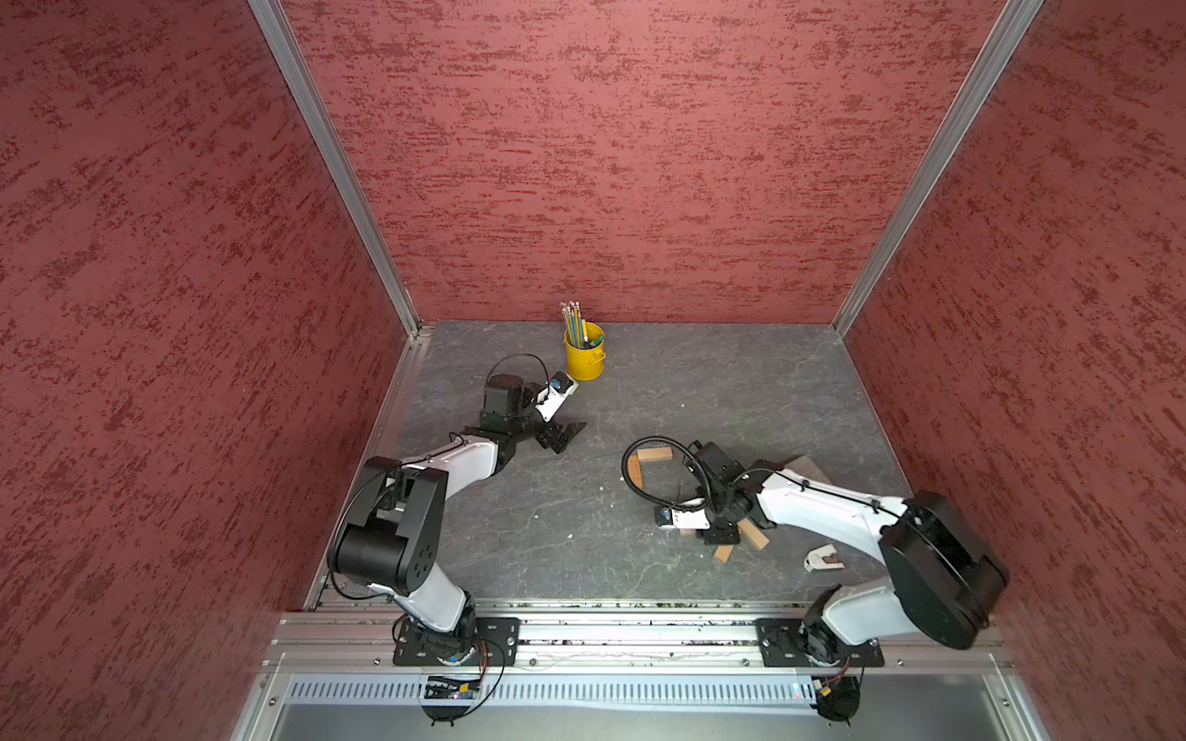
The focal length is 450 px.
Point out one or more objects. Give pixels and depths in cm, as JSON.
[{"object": "yellow metal pencil bucket", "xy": [585, 365], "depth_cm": 107.7}, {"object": "small white plastic clip", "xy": [824, 557], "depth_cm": 83.2}, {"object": "bundle of coloured pencils", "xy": [576, 326], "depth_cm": 104.4}]
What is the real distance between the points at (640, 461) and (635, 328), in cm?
41.3
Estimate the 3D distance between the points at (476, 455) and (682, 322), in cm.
79.1
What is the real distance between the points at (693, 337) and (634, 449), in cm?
56.6
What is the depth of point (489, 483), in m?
0.943
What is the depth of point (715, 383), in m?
1.119
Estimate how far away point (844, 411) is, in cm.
106.6
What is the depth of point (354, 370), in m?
1.005
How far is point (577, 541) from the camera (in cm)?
86.7
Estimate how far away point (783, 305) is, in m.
1.214
